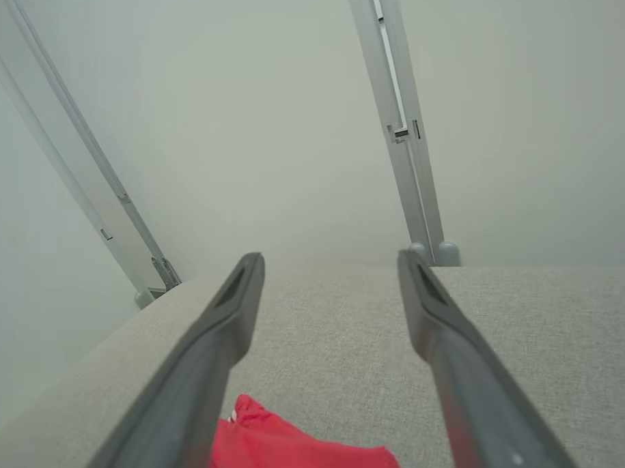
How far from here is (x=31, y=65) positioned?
104.9cm

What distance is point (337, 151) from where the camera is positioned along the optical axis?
0.737m

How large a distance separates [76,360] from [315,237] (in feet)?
2.400

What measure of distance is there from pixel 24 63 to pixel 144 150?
17.97 inches

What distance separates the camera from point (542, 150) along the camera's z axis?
1.784 feet

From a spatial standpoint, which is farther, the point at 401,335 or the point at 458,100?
the point at 458,100

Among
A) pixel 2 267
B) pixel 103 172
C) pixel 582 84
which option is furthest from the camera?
pixel 103 172

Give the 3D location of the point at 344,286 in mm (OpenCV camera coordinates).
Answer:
(45, 73, 459)

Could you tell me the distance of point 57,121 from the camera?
107.9 centimetres

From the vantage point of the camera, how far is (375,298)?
0.410m

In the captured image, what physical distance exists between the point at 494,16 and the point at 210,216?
0.873m

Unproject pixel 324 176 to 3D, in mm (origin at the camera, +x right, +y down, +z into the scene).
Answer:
(29, -133, 787)

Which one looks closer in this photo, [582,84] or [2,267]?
[582,84]

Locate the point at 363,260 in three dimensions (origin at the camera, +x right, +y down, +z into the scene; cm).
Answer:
(13.0, 6.8, 85.3)

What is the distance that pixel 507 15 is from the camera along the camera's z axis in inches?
18.95

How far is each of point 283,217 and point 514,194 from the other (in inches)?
21.52

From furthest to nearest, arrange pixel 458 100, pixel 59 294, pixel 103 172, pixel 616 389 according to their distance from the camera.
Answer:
pixel 103 172 → pixel 59 294 → pixel 458 100 → pixel 616 389

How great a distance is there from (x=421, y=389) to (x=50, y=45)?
137.3 cm

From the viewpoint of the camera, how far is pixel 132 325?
602mm

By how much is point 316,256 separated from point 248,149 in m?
0.333

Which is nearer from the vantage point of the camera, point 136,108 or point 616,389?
point 616,389

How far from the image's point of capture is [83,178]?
42.89 inches

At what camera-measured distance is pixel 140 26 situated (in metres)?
0.831
